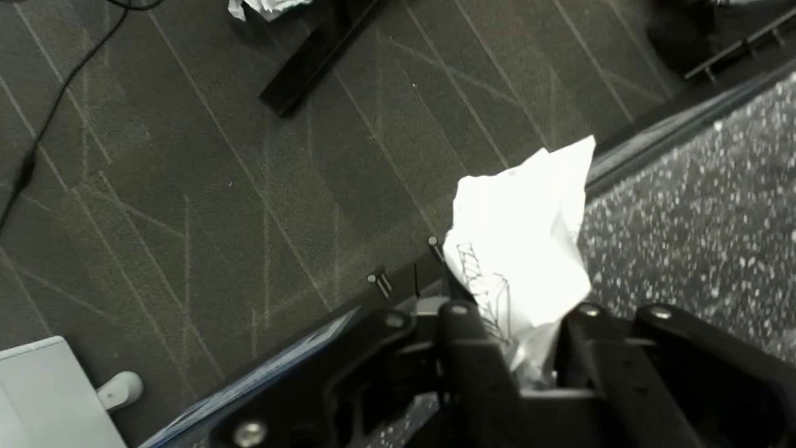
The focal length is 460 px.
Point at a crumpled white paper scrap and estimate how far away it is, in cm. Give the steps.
Position in the image: (522, 231)
Edges: (443, 254), (582, 258)
Size in pixels = √((582 − 443)² + (258 − 254)²) = 139 px
Actual size ≈ 4.1 cm
Distance from the camera = focal length × actual size / size in pixels = 460 × 4.1 / 139 = 13.6 cm
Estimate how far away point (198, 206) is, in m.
1.11
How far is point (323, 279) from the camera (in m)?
1.10
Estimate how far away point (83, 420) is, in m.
1.00
